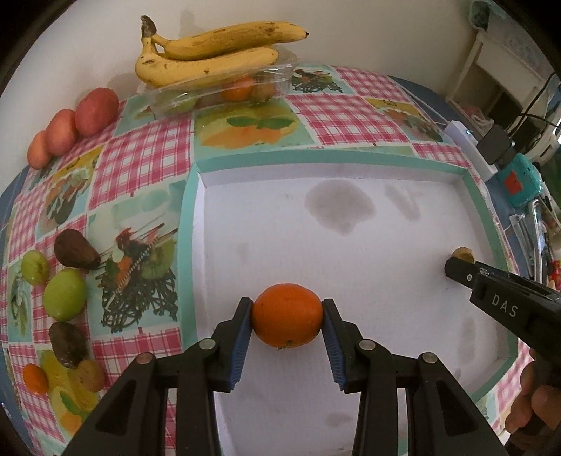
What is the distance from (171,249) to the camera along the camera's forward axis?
14.9 cm

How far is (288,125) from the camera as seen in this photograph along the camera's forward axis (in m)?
0.199

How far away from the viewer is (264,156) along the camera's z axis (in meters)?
0.149

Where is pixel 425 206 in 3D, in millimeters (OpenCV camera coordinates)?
(142, -40, 179)

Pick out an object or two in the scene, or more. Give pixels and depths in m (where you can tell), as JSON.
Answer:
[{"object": "small orange fruit", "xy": [34, 378]}, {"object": "clear plastic container", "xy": [224, 91]}, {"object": "shallow tray", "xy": [351, 168], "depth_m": 0.171}, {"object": "checked tablecloth", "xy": [140, 158], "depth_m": 0.174}]

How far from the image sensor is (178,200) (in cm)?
16.2

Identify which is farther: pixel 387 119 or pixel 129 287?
pixel 387 119

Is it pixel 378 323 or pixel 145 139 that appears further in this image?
pixel 145 139

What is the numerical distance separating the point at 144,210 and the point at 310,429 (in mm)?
215

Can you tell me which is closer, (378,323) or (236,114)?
(378,323)

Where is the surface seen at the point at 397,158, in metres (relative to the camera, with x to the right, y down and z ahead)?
(0.103, -0.080, 0.164)

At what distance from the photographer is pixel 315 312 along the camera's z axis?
101mm

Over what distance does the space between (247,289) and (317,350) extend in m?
0.062

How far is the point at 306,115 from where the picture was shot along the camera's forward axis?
0.689ft

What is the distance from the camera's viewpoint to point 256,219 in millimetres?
158

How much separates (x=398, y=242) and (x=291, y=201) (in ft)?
0.314

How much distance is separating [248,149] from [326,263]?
12.2 centimetres

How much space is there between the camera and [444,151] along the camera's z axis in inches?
8.52
